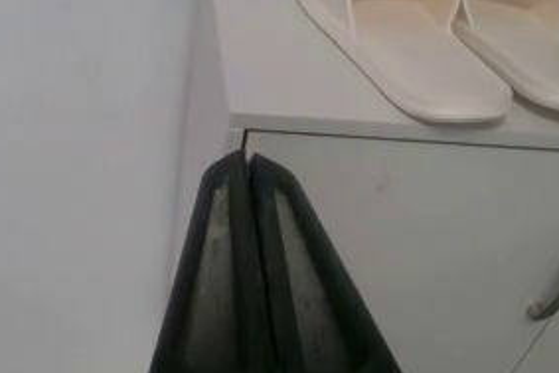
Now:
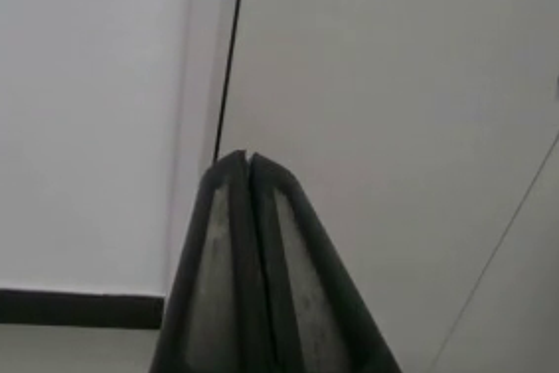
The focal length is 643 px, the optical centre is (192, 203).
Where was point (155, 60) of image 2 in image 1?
[146, 203]
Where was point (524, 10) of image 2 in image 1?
[491, 267]
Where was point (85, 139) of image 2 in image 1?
[79, 268]
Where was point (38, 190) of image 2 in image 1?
[34, 310]
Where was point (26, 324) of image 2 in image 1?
out of view
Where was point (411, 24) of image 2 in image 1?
[385, 280]
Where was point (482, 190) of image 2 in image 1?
out of view
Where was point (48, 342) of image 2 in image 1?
out of view
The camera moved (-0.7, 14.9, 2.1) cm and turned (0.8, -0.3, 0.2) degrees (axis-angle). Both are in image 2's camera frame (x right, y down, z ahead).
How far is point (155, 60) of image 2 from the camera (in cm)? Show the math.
Match in image 1: (146, 203)
Lens distortion: small
Without the rotation = (146, 203) rotated by (-0.8, 0.3, -0.2) degrees = (149, 212)
Shift in y = 212 - 60 = 152 px
Pixels from centre = 212 - 203 = 9 px
Depth = (focal length * move down - pixels from centre * move ahead) / shift = (643 * 14.9 - 9 * 2.1) / 152 = (9580.7 - 18.9) / 152 = 9561.8 / 152 = 62.9 cm
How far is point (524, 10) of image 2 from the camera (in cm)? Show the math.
Match in image 1: (491, 267)
Lens distortion: small
Without the rotation = (491, 267) rotated by (-0.8, 0.3, -0.2) degrees = (496, 275)
Shift in y = 275 - 10 = 265 px
Pixels from centre = 275 - 203 = 72 px
Depth = (focal length * move down - pixels from centre * move ahead) / shift = (643 * 14.9 - 72 * 2.1) / 265 = (9580.7 - 151.2) / 265 = 9429.5 / 265 = 35.6 cm
